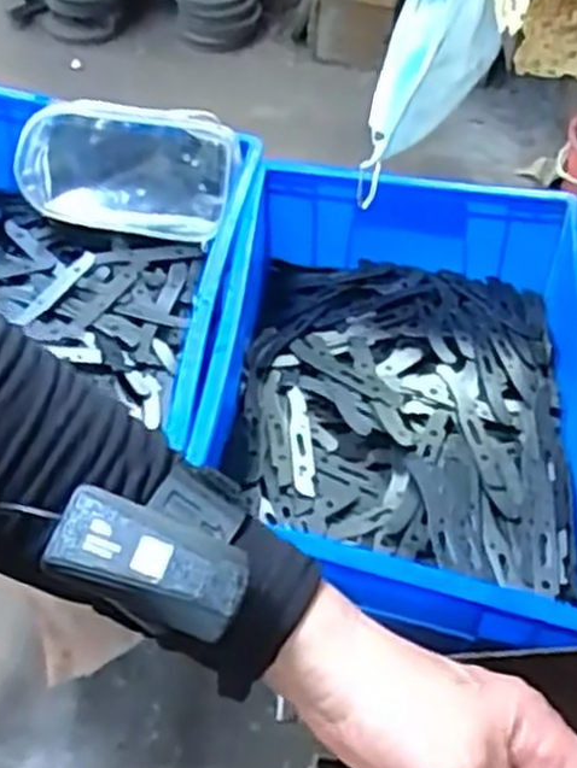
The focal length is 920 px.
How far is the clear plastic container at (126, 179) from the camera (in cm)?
87.3
